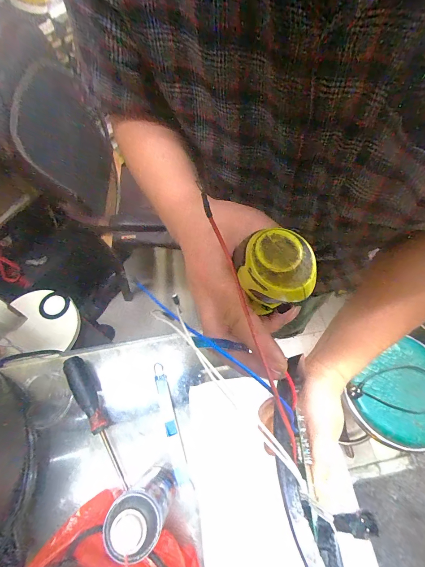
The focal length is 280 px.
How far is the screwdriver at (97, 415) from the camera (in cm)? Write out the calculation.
Opposite edges: (69, 357), (127, 488)
Physical size across the line of sight: about 19.9 cm
Apparent size = sqrt((127 - 69)^2 + (488 - 357)^2) = 143 px
Distance from the camera = focal length * physical size / apparent size = 280 * 19.9 / 143 = 39.0 cm
